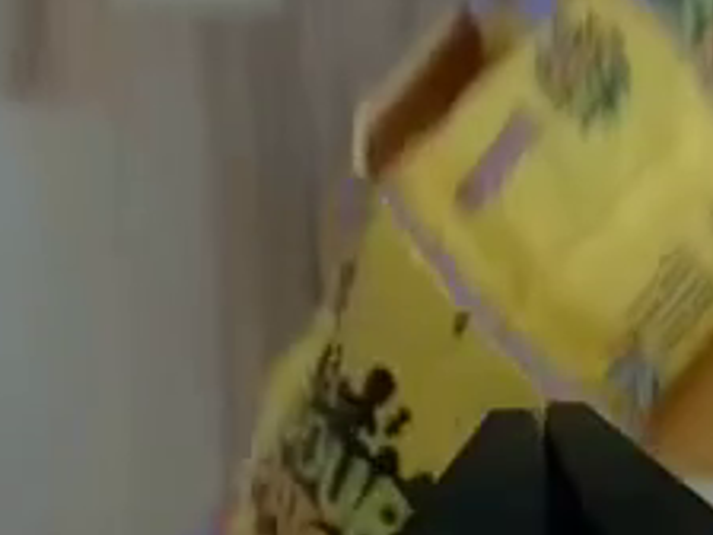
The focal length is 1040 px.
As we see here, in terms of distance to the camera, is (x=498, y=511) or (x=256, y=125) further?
(x=256, y=125)

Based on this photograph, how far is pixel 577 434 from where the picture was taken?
0.311ft

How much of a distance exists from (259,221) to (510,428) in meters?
0.145

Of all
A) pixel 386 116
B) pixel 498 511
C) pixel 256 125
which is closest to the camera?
pixel 498 511

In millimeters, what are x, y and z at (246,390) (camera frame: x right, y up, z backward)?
(-23, -26, -225)

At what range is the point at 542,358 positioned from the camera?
21.6cm

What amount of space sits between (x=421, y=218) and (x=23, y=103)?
0.293 ft

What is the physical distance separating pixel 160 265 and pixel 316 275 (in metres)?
0.035

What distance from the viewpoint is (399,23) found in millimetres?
263

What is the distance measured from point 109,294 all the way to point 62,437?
1.22 inches

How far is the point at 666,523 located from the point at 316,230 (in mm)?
170

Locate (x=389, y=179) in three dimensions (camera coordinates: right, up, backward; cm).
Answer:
(0.7, 1.8, -21.3)

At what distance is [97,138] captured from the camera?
9.05 inches

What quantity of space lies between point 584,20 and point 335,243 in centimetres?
7.4

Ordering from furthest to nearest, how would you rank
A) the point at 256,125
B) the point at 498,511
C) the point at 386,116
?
the point at 256,125
the point at 386,116
the point at 498,511

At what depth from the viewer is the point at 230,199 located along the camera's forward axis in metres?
0.236

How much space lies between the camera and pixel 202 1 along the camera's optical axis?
247mm

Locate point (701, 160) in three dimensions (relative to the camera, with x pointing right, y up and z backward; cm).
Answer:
(7.6, 2.4, -22.5)

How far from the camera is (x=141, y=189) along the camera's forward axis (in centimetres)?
23.0

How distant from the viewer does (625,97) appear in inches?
8.73

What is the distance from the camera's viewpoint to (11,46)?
0.752 ft

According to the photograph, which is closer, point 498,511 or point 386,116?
point 498,511
